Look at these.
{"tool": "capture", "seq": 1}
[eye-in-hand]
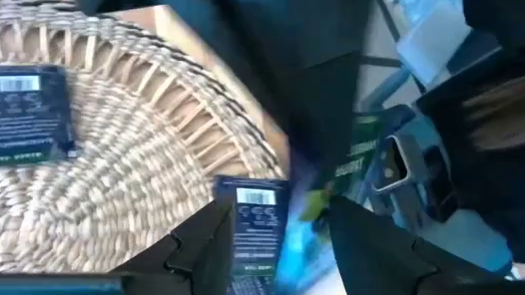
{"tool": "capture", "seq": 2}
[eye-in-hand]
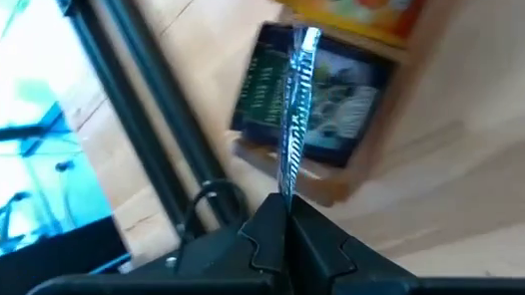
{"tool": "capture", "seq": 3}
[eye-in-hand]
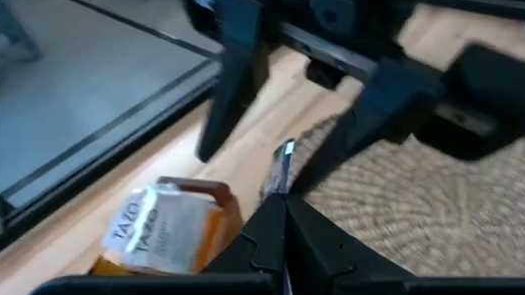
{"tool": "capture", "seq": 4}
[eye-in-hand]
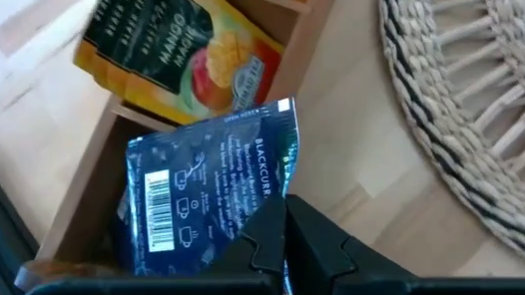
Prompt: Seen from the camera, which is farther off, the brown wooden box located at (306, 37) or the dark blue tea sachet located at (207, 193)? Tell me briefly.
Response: I'd go with the brown wooden box.

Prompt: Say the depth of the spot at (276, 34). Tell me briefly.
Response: 174 millimeters from the camera.

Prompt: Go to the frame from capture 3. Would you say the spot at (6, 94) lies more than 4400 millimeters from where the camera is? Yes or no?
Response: No.

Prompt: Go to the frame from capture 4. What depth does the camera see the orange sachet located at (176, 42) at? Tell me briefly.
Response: It's roughly 143 millimeters from the lens.

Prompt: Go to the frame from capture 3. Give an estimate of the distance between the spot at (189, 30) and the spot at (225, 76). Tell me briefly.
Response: About 2669 millimeters apart.

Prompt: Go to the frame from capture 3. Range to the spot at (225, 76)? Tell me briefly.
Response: Looks like 155 millimeters.

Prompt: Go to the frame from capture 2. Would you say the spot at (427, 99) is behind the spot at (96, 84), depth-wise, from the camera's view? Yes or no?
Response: No.

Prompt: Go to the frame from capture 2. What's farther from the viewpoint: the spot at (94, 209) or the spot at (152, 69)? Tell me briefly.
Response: Looks like the spot at (94, 209).

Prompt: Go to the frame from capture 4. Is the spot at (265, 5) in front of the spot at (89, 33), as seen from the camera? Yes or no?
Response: No.

